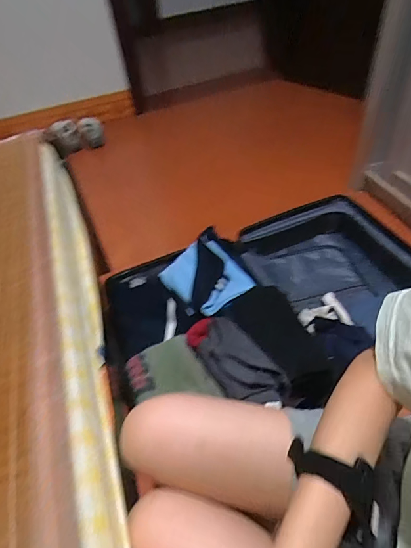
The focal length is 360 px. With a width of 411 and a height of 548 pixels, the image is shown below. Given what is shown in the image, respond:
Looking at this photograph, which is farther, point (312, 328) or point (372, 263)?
point (372, 263)

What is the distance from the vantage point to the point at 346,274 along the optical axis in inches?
42.75

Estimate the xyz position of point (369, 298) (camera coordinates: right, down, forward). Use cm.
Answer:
(44.9, 6.8, 100.1)

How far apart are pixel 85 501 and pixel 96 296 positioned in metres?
0.34

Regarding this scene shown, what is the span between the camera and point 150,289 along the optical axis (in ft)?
3.03

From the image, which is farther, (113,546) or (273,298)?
(273,298)

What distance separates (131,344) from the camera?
0.89 m

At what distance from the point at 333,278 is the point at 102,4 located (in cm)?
149.3

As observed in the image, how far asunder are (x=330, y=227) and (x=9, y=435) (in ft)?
3.44

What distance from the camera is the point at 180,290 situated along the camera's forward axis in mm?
907

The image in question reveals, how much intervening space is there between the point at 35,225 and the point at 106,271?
0.55 metres

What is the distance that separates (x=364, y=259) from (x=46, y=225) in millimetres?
892

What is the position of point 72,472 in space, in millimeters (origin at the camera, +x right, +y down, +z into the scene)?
(-125, 187, 344)

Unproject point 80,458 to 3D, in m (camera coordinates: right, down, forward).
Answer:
(-0.122, 0.179, 0.355)

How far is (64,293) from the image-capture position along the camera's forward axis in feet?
1.68

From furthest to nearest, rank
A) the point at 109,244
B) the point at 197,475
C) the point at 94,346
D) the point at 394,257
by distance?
the point at 109,244, the point at 394,257, the point at 94,346, the point at 197,475

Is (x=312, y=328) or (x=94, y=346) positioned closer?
(x=94, y=346)

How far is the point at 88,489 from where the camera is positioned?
1.119ft

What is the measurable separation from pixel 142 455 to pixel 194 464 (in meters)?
0.06

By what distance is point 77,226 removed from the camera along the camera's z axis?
0.70 meters

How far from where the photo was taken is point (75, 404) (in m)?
0.40

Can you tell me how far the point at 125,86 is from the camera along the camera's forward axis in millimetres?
1946

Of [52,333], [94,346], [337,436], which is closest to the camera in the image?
[337,436]
